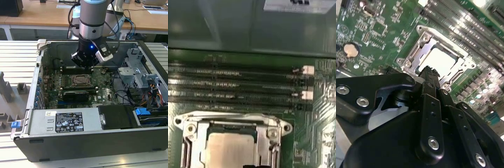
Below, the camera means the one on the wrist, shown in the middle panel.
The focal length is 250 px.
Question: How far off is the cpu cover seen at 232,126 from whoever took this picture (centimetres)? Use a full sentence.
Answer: The estimated depth of the cpu cover seen at 232,126 from the camera is 21.2 centimetres.

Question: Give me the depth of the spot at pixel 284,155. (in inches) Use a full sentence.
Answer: Seen from the camera, the spot at pixel 284,155 lies at a depth of 8.6 inches.

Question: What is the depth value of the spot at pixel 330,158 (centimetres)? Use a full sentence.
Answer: The distance between the lens and the spot at pixel 330,158 is 22.0 centimetres.

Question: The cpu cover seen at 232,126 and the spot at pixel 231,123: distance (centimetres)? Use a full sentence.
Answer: A straight line from the cpu cover seen at 232,126 to the spot at pixel 231,123 would be 0.3 centimetres long.

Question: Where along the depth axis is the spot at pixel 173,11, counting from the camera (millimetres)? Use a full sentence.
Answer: From the lens, the spot at pixel 173,11 is about 135 millimetres away.

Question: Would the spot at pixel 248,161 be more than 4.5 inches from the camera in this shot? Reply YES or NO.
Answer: YES

